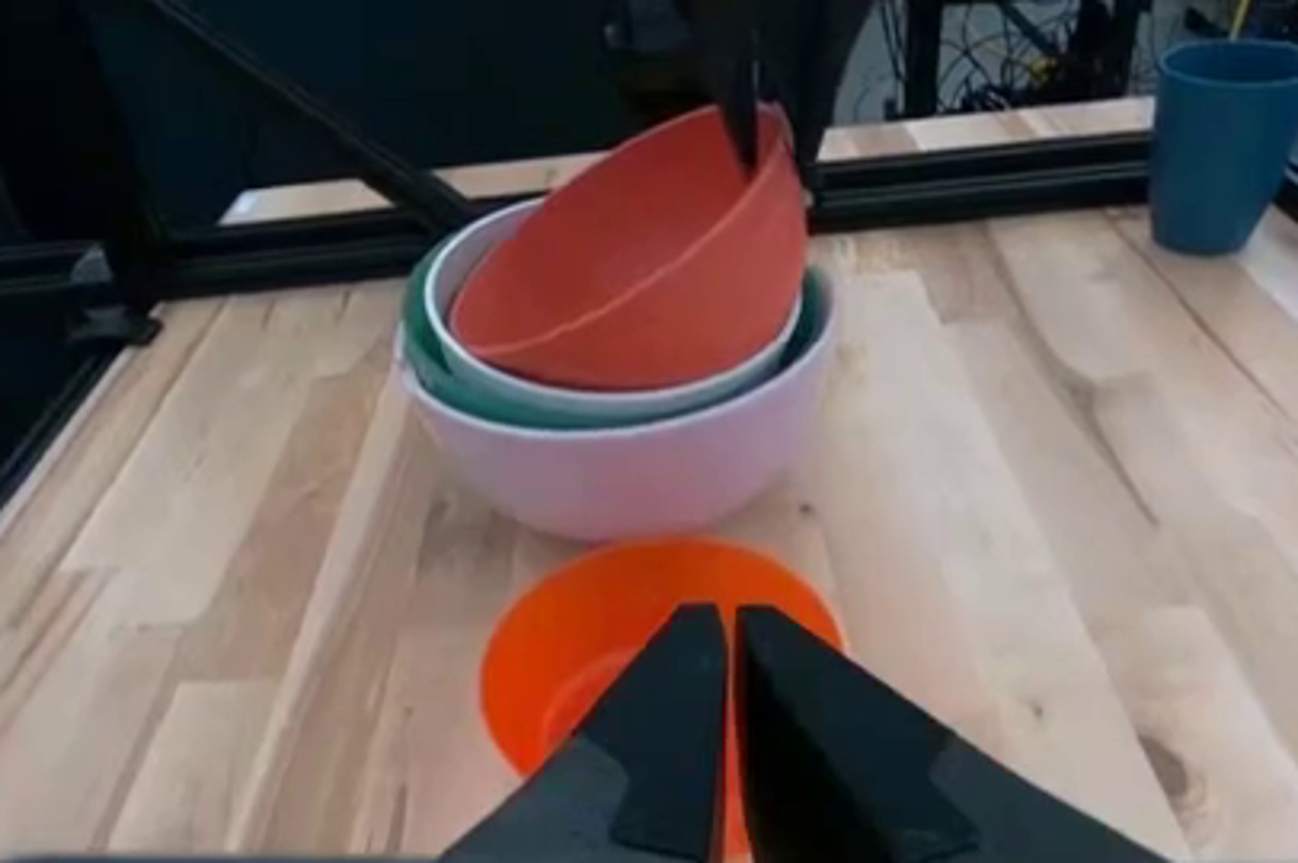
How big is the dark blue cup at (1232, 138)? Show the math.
Physical span ≈ 12.0 cm
Edges: (1218, 255), (1245, 39)
Apparent span = √((1245 - 1218)² + (255 - 39)²) = 218 px
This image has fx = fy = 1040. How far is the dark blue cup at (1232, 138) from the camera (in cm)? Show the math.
Depth = focal length · physical span / apparent span = 1040 · 12.0 / 218 = 57.2 cm
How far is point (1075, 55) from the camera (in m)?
2.615
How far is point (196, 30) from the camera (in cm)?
59.1
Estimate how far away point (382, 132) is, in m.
1.478
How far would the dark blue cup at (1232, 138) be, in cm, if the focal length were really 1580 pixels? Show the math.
Depth = focal length · physical span / apparent span = 1580 · 12.0 / 218 = 87.0 cm
